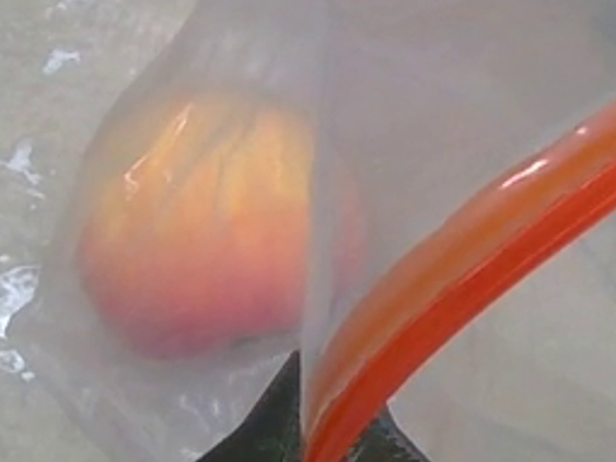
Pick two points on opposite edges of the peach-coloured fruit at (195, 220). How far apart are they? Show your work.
Real size ≈ 9.2 cm
Edges: (187, 353), (203, 92)
Size in pixels = sqrt((203 - 187)^2 + (353 - 92)^2) = 261 px
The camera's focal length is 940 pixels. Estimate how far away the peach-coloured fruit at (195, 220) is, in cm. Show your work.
Depth = focal length * real size / size in pixels = 940 * 9.2 / 261 = 33.1 cm
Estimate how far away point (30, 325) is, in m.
0.311
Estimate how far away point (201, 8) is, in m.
0.341
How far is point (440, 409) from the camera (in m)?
0.330
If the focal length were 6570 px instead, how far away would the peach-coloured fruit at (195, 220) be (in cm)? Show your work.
Depth = focal length * real size / size in pixels = 6570 * 9.2 / 261 = 231.6 cm
